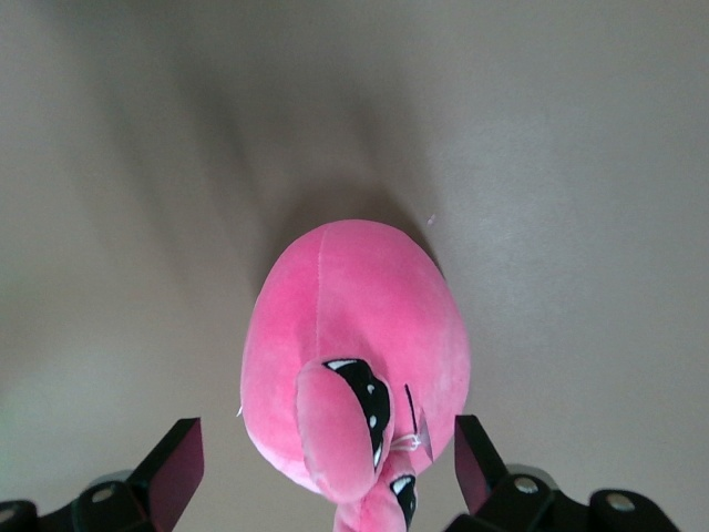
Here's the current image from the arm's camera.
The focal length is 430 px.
In terms of distance to the camera, between pixel (93, 289) and pixel (519, 239) the larger belongs to pixel (93, 289).
Seen from the camera, pixel (258, 368) lies at a depth of 9.6 inches.
Out of pixel (122, 429) and pixel (359, 462), closest to the camera is pixel (359, 462).
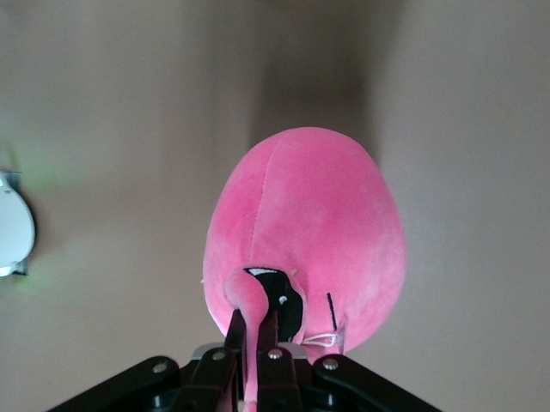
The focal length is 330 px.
In terms of distance to the camera, between pixel (182, 380) and pixel (70, 36) the larger belongs to pixel (70, 36).
Seen from the camera, pixel (363, 143) lies at a depth of 16.1 inches.
Out of pixel (449, 358) and pixel (2, 147), closest to the camera is pixel (449, 358).
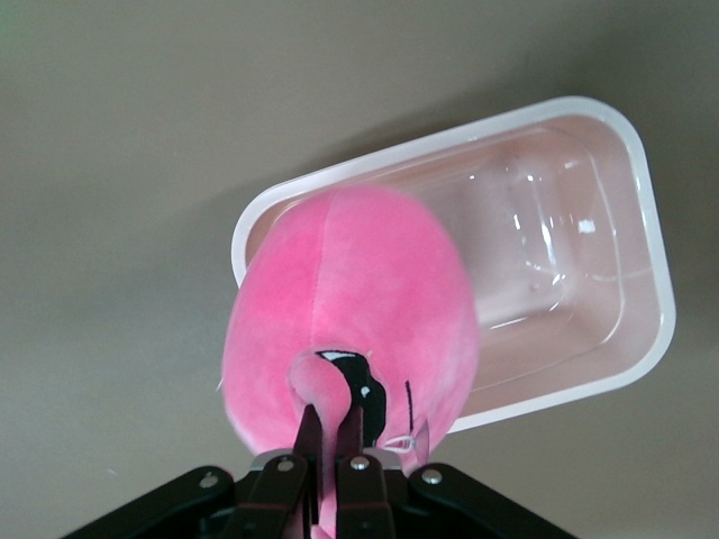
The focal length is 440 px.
In terms of distance to the camera, between pixel (165, 91) and pixel (408, 219) the larger belongs to pixel (165, 91).
Seen from the camera, pixel (94, 40) lies at a depth of 18.1 inches.
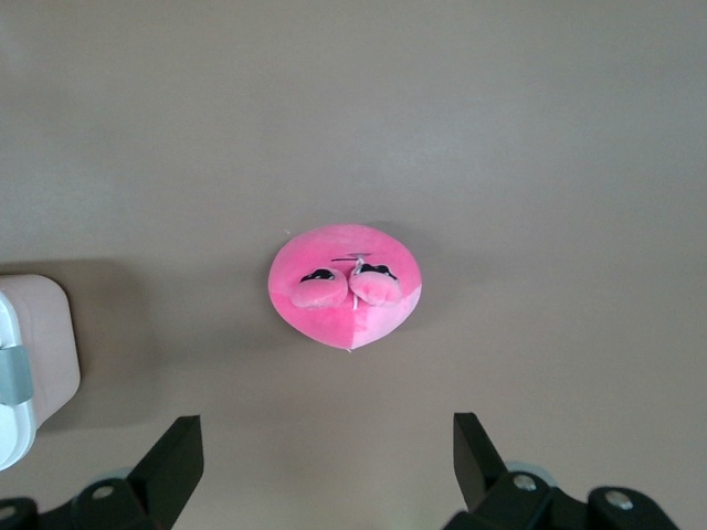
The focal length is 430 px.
In terms of distance to the camera, between pixel (260, 310) and pixel (299, 262) the larger belongs to pixel (260, 310).
Seen from the camera, pixel (574, 366) lies at a depth of 24.9 inches.
